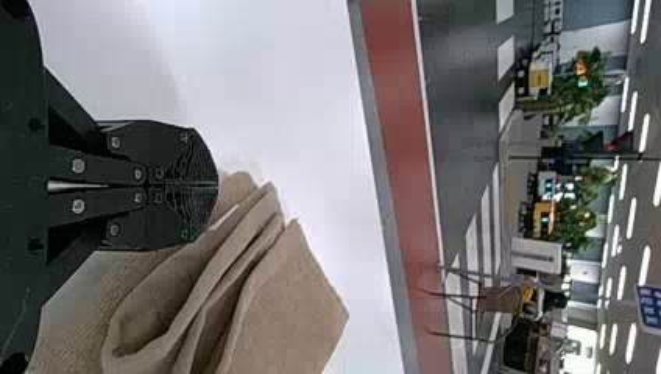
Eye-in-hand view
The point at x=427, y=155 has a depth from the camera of 122 in.
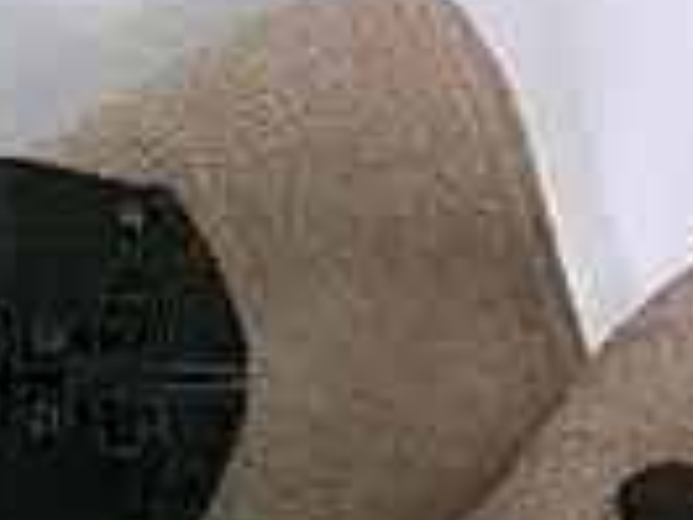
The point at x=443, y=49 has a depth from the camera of 10 in.
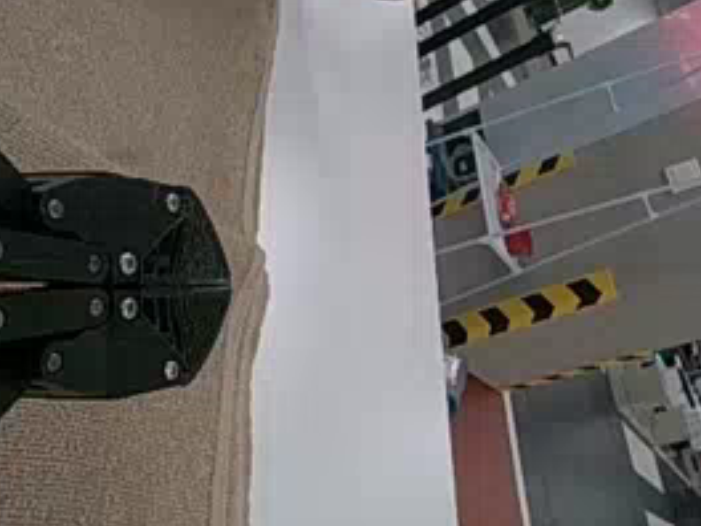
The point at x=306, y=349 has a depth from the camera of 14 in.
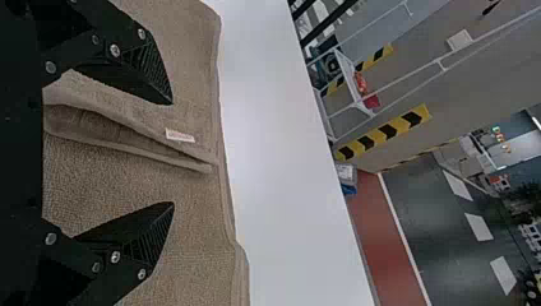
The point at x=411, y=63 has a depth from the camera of 82 in.
